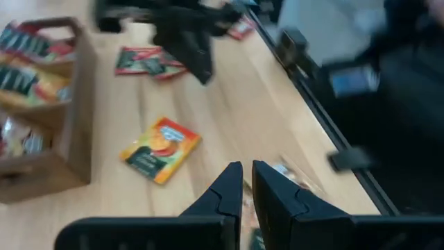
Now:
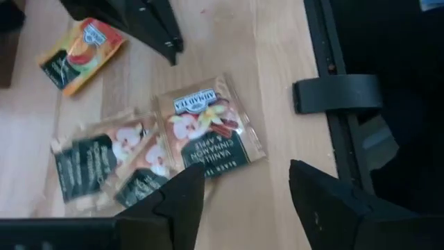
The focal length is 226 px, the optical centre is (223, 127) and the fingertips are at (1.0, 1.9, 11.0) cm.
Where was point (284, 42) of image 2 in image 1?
[308, 130]
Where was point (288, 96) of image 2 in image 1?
[326, 162]
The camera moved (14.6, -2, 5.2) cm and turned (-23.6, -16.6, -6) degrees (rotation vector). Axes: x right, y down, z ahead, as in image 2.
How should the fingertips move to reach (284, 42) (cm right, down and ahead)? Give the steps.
Same point in image 1: (308, 130)
Lens distortion: small
With the camera's turn undone = (308, 130) rotated by (23.6, 16.6, 6) degrees = (412, 39)
Disparity in x = 412 − 284 = 128 px
Pixels from centre = 412 − 223 = 189 px
Depth = (focal length × move right − pixels from centre × move ahead) ÷ disparity = (226 × 14.6 − 189 × 5.2) ÷ 128 = (3299.6 − 982.8) ÷ 128 = 2316.8 ÷ 128 = 18.1 cm
Right of the camera = (x − centre x) × depth ÷ focal length = (284 − 223) × 18.1 ÷ 226 = 4.9 cm
Down from the camera = (y − centre y) × depth ÷ focal length = (42 − 127) × 18.1 ÷ 226 = -6.8 cm
From the fingertips = (right, down, depth) − fingertips = (4.9, -6.8, 18.1) − (1.0, 1.9, 11.0) = (3.9, -8.7, 7.1) cm
Between the fingers? no
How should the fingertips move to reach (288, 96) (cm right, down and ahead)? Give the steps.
Same point in image 1: (326, 162)
Lens distortion: small
With the camera's turn undone = (326, 162) rotated by (23.6, 16.6, 6) degrees = (423, 81)
Disparity in x = 423 − 288 = 135 px
Pixels from centre = 423 − 223 = 200 px
Depth = (focal length × move right − pixels from centre × move ahead) ÷ disparity = (226 × 14.6 − 200 × 5.2) ÷ 135 = (3299.6 − 1040) ÷ 135 = 2259.6 ÷ 135 = 16.7 cm
Right of the camera = (x − centre x) × depth ÷ focal length = (288 − 223) × 16.7 ÷ 226 = 4.8 cm
Down from the camera = (y − centre y) × depth ÷ focal length = (96 − 127) × 16.7 ÷ 226 = -2.3 cm
From the fingertips = (right, down, depth) − fingertips = (4.8, -2.3, 16.7) − (1.0, 1.9, 11.0) = (3.8, -4.2, 5.7) cm
Between the fingers? no
